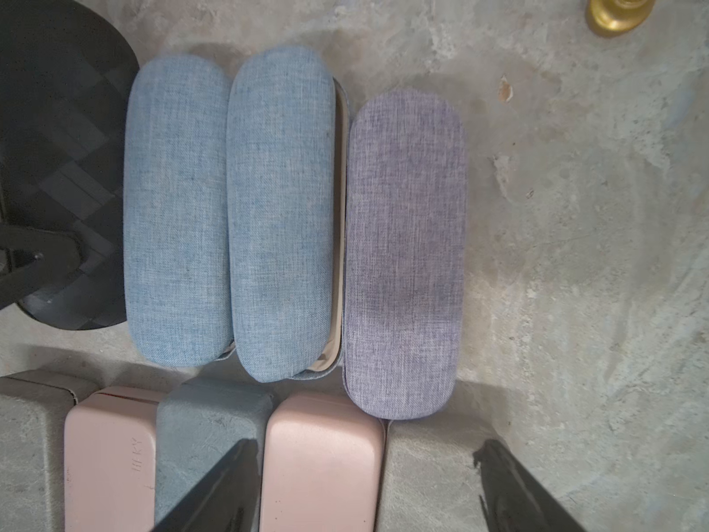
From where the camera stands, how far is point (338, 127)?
0.156 metres

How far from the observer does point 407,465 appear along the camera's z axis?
15.8 cm

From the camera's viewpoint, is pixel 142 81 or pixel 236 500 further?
pixel 142 81

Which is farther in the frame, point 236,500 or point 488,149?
point 488,149

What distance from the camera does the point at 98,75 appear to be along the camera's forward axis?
167mm

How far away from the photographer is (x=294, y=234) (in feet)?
0.512

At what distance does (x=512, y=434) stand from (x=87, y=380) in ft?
0.998

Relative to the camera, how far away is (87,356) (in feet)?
0.755

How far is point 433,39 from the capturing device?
17.2cm

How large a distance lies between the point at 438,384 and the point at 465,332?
42mm

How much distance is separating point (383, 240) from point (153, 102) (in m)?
0.136

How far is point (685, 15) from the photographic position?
151 mm

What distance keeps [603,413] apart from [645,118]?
15.5 cm

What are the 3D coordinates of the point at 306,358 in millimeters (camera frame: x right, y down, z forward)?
(-26, 47, 160)

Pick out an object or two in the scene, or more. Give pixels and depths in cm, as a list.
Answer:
- pink case (110, 461): 18.9 cm

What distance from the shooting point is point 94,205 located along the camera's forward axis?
168 mm

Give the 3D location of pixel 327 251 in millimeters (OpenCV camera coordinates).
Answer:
(-14, -7, 157)
